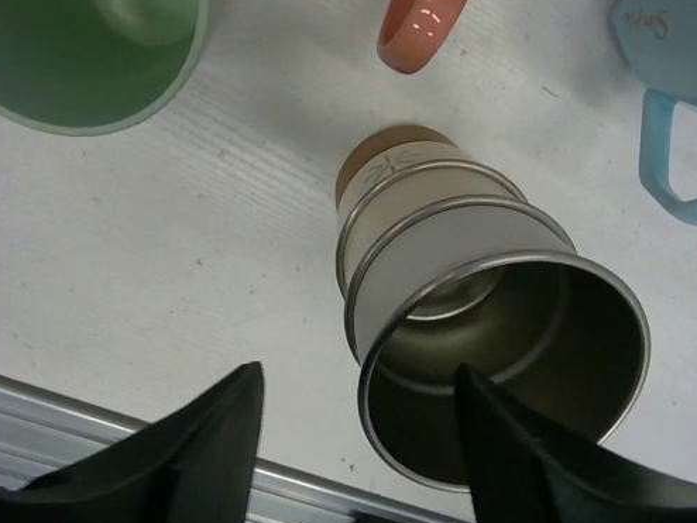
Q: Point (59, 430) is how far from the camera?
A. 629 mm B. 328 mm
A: B. 328 mm
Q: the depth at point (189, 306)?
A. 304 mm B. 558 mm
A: A. 304 mm
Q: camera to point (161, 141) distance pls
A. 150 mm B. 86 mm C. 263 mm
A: C. 263 mm
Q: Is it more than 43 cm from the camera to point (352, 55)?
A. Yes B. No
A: B. No
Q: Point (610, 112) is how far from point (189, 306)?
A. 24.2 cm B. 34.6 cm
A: A. 24.2 cm
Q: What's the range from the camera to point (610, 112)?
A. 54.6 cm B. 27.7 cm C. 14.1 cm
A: B. 27.7 cm
